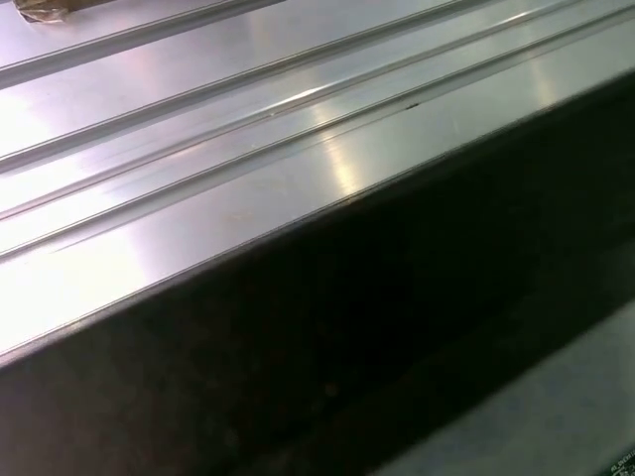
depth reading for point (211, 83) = 7.6 in.
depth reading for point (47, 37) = 7.2 in.
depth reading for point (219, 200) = 7.3 in.
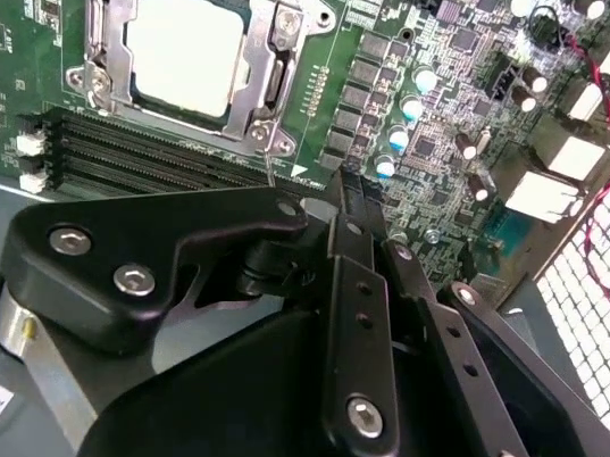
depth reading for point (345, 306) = 3.2 in.
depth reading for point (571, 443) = 3.1 in.
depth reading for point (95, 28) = 6.9 in.
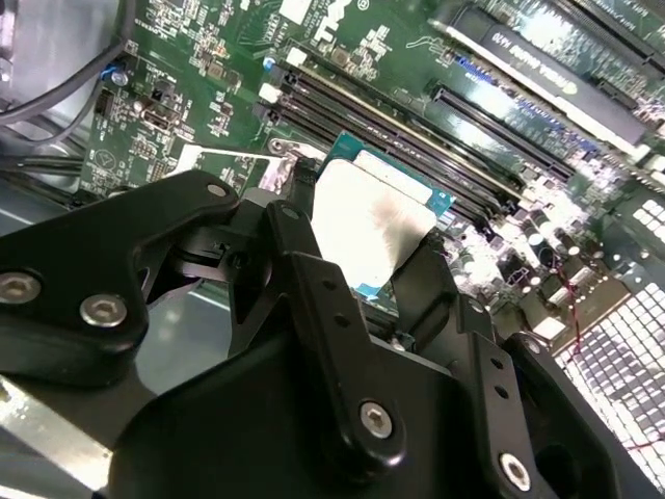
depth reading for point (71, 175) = 10.1 in.
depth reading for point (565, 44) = 7.7 in.
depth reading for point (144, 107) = 8.3 in.
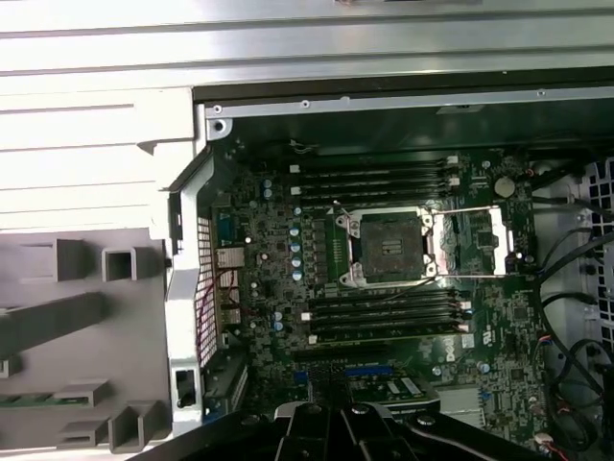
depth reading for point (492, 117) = 10.0 in.
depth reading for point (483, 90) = 8.5 in.
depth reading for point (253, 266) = 14.2 in.
